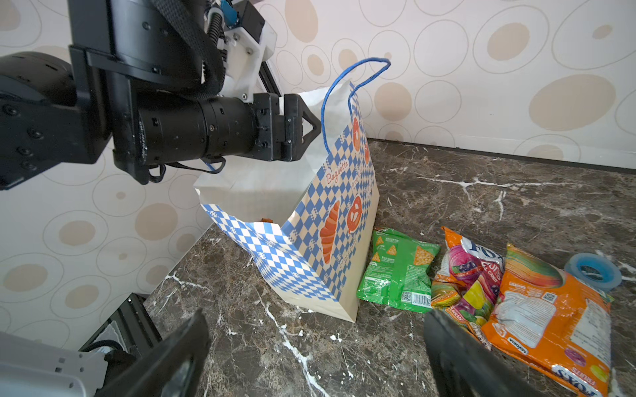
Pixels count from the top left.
Q: Quick check: fingertips to the paper bag near (310,247), along the approach axis, how far (centimeters)? Just the number.
A: 13.4
Q: Quick one: lateral offset from the jaws to the paper bag near (310,247) (centimeters)? Just the number. Count left as positive.
A: 0.6
Q: I need the distance between the fingertips and the green packet near (399,271). (Unit: centimeters) Just the number.
A: 32.0
